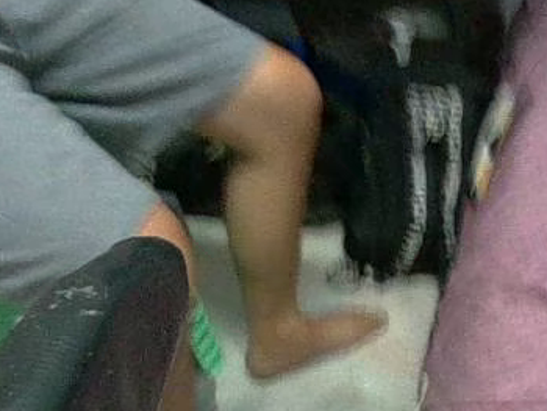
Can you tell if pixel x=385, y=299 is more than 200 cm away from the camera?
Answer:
no
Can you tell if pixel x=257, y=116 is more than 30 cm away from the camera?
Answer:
yes
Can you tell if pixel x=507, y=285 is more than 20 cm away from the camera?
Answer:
yes
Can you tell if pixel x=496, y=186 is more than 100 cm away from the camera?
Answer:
no
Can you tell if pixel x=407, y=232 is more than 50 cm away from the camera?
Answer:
yes
